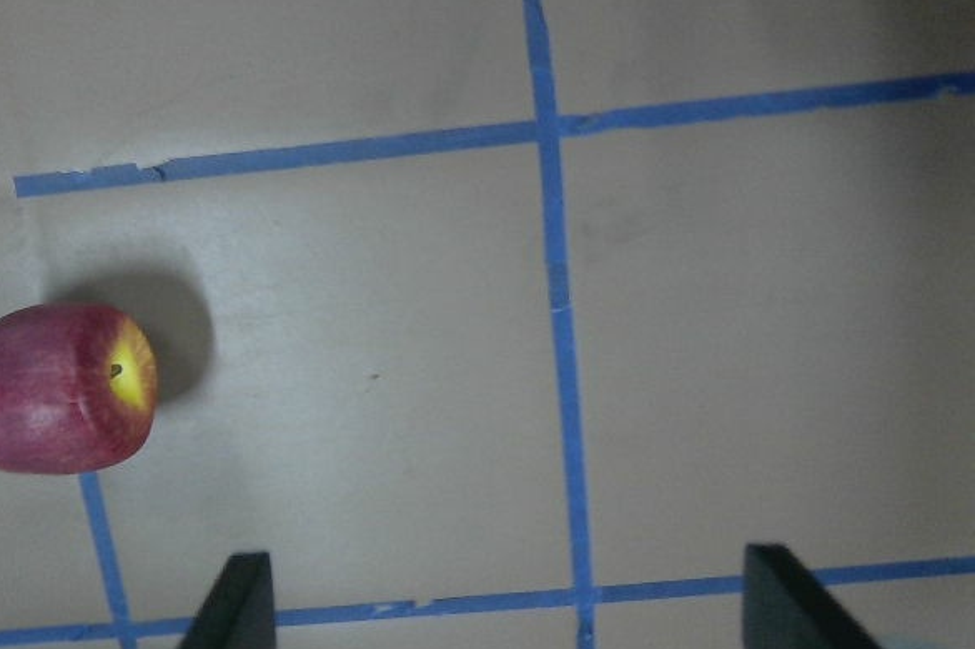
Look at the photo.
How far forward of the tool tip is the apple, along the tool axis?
6.2 in.
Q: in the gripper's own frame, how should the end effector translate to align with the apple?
Left: 6.8 in, up: 0.0 in.
